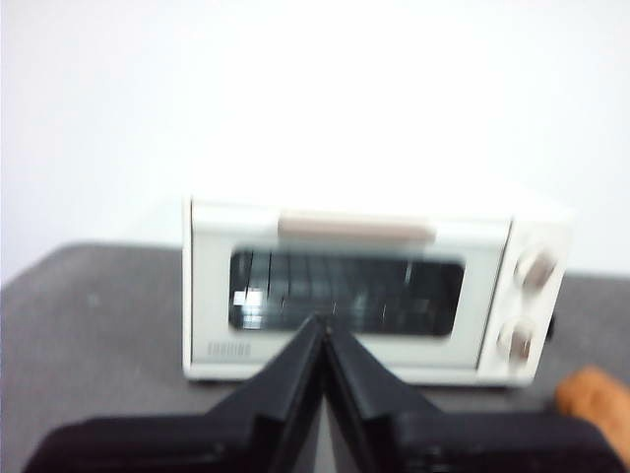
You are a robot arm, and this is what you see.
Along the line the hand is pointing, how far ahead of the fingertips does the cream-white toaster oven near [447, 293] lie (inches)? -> Around 11.0 inches.
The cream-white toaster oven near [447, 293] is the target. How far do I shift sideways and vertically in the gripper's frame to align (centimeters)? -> 11.9 centimeters to the right and 13.1 centimeters down.
